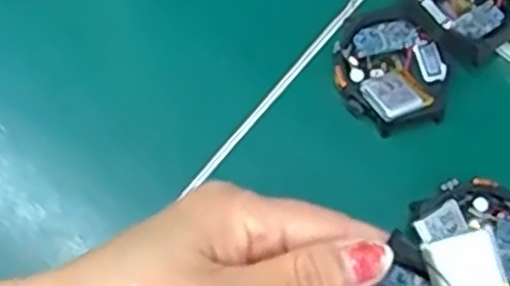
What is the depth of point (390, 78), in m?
0.31
